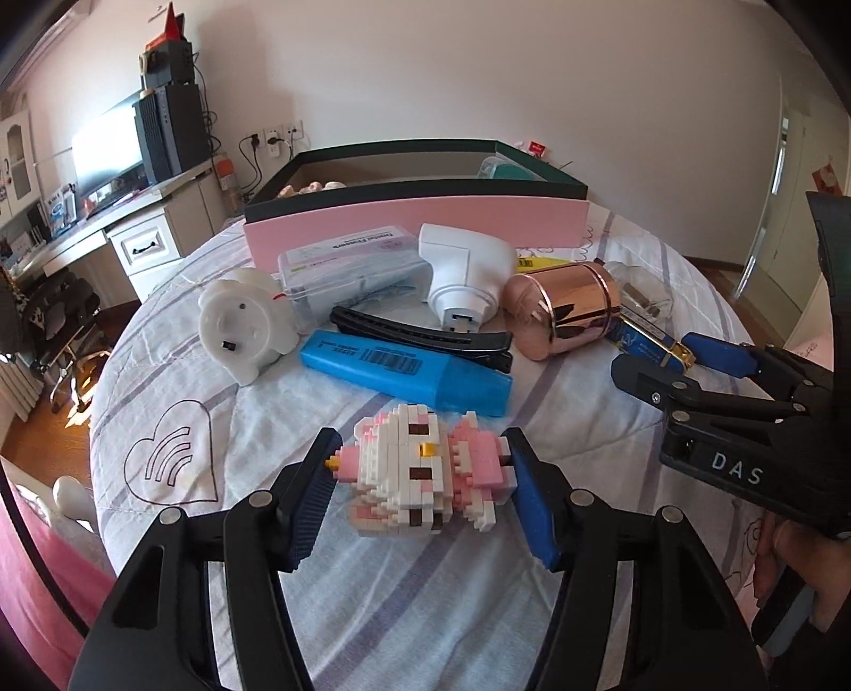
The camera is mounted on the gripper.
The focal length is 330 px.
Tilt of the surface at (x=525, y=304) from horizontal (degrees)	86
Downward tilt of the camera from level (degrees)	43
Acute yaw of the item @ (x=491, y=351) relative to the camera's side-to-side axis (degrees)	20
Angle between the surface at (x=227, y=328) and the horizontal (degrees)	73
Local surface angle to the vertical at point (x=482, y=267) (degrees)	49
